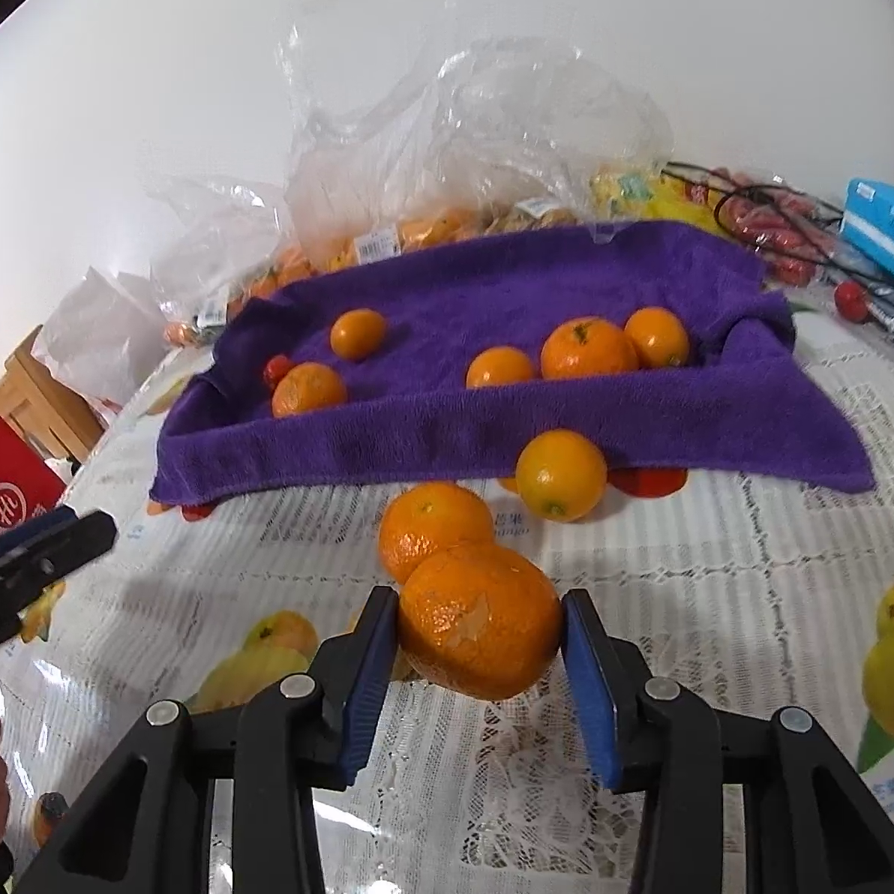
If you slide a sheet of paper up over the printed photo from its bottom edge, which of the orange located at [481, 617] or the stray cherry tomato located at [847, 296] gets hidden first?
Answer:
The orange.
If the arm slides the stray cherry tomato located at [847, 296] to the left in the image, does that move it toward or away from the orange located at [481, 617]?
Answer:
Toward.
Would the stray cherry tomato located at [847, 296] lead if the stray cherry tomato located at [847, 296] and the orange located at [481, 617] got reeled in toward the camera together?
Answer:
No.
